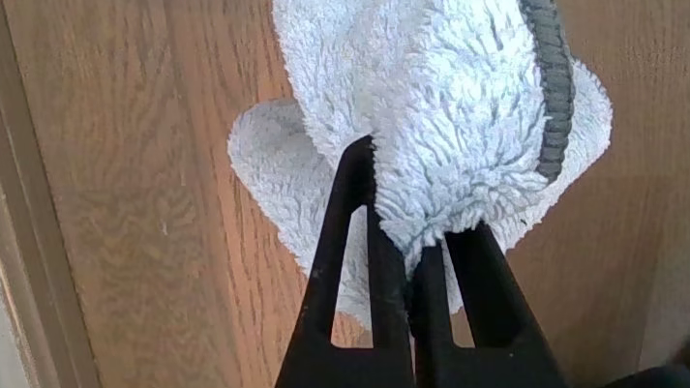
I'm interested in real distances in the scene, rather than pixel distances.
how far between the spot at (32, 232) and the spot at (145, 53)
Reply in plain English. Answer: Straight-line distance, the spot at (32, 232) to the spot at (145, 53): 6.6 inches.
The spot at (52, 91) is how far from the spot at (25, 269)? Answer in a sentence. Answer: The spot at (25, 269) and the spot at (52, 91) are 5.5 inches apart.
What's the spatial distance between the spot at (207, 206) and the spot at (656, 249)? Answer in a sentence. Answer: The real-world distance between the spot at (207, 206) and the spot at (656, 249) is approximately 14.6 inches.
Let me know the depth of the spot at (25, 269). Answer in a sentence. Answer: From the lens, the spot at (25, 269) is about 19.0 inches away.
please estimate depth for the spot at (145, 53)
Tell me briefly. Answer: The spot at (145, 53) sits 17.8 inches from the camera.
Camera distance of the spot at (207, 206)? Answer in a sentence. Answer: Looking through the camera, the spot at (207, 206) is about 19.8 inches away.
